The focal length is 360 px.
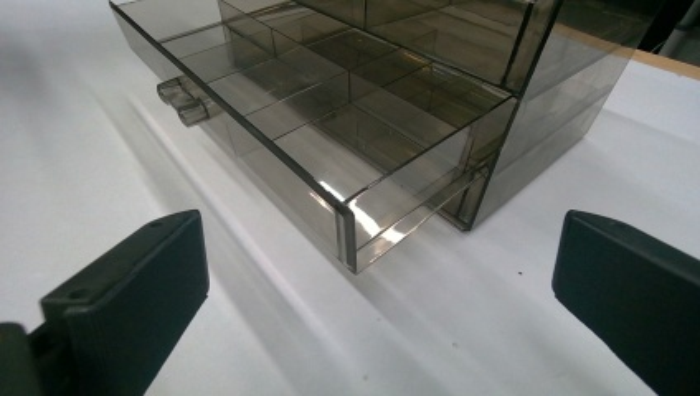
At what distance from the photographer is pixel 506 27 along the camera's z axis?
116mm

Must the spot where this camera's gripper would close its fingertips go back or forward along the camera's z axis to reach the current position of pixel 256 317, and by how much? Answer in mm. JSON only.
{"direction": "forward", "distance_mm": 25}

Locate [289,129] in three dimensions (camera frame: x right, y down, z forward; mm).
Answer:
(-38, -44, 229)

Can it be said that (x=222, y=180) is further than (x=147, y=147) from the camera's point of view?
No

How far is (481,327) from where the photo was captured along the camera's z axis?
5.40 inches

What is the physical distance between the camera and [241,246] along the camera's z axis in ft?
0.531

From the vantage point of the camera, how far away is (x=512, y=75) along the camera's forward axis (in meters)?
0.121

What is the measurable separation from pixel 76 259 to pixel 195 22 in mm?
178

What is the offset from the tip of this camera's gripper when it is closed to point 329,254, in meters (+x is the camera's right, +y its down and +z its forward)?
(-0.018, 0.019, 0.048)

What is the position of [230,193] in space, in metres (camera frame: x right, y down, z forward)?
(-0.062, -0.002, 0.187)

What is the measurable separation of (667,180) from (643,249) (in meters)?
0.190

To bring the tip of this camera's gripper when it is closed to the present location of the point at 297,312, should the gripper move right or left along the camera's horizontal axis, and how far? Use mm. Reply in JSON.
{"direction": "left", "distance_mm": 29}

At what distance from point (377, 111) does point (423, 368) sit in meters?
0.119

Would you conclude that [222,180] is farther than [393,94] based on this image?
Yes

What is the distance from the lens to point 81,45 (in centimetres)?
31.9

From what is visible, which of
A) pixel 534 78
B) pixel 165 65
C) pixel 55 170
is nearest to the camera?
pixel 534 78

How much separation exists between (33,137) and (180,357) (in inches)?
7.37

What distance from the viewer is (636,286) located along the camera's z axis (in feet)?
0.216

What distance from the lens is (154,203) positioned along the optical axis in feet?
0.592

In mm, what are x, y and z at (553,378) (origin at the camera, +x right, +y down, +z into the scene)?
(71, 63, 124)

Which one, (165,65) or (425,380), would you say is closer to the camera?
(425,380)

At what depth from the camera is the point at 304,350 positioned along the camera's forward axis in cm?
12.9

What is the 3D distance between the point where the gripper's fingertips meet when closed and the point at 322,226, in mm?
18

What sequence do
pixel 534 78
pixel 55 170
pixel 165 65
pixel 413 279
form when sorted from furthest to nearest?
pixel 55 170 → pixel 165 65 → pixel 413 279 → pixel 534 78

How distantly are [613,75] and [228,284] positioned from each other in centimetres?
22.2

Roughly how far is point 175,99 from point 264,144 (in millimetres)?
71

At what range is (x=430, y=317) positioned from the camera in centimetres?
14.0
